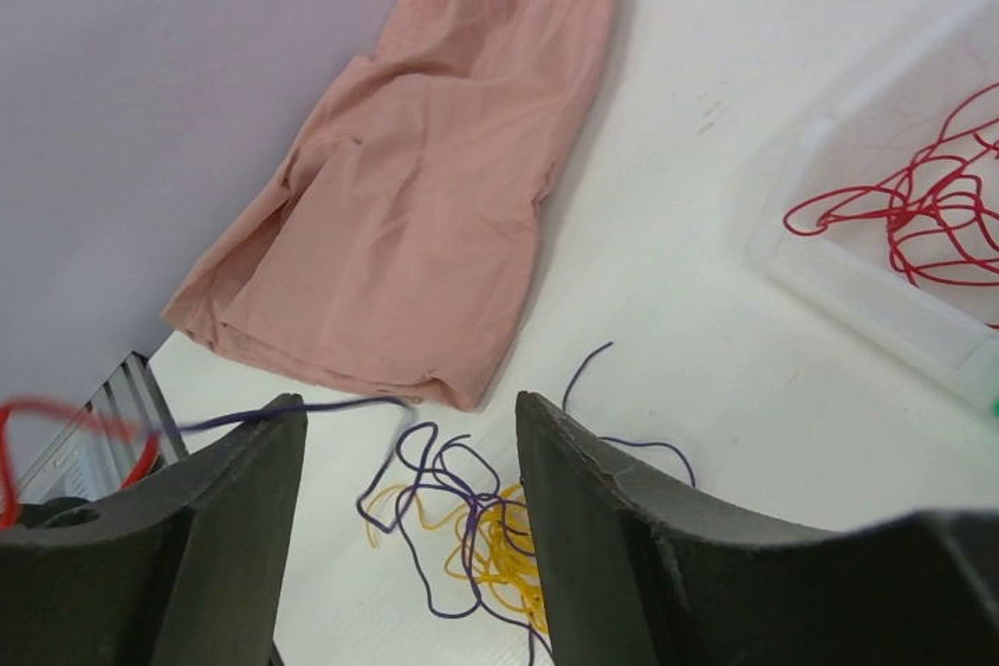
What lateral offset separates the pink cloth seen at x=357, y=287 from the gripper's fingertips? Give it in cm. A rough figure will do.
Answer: Something like 4 centimetres to the left.
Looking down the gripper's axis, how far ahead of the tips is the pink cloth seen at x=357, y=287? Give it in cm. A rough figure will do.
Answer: About 26 centimetres along the axis.
